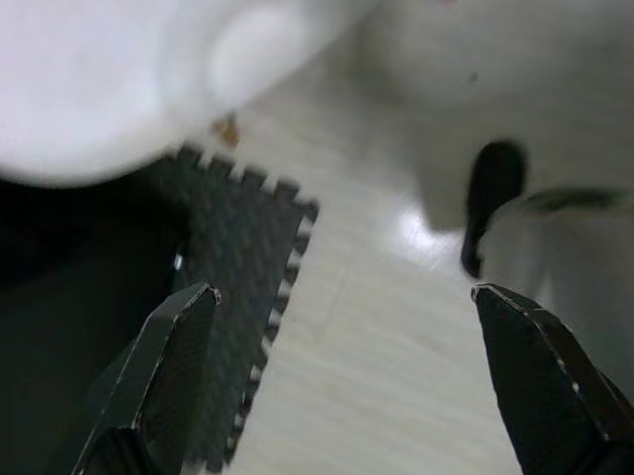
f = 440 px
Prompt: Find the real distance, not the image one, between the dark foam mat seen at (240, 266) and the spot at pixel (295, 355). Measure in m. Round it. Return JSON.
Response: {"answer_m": 0.17}

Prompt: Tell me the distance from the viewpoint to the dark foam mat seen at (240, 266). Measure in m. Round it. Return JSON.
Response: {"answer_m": 0.71}

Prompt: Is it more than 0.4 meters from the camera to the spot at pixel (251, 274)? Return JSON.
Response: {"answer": true}

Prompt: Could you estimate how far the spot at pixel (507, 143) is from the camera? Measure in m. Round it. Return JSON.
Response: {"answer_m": 0.59}

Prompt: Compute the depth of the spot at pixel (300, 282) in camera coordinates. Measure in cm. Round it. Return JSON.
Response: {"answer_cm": 70}

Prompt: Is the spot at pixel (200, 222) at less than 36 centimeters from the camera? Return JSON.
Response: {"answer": false}

